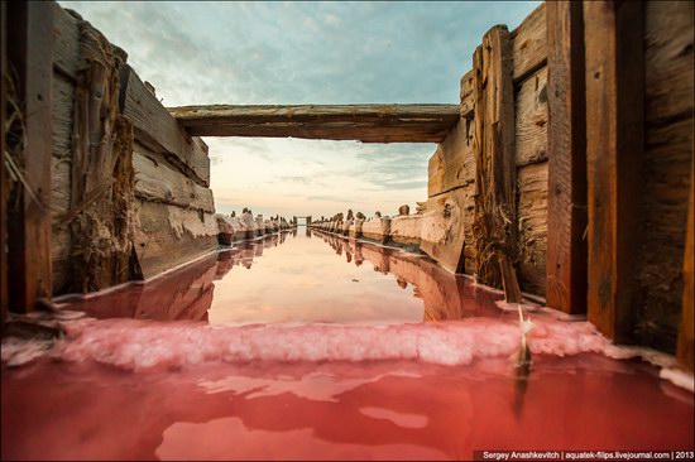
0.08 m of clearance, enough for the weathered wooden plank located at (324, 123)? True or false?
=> false
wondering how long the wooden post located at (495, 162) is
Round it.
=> About 1.0 m.
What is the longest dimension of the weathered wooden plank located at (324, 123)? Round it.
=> Around 1.6 m long.
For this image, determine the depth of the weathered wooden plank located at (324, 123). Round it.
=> About 1.9 m from the camera.
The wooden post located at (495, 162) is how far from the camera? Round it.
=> Its depth is about 1.2 m.
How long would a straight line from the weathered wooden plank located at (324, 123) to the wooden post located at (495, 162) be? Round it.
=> My estimate is 1.0 m.
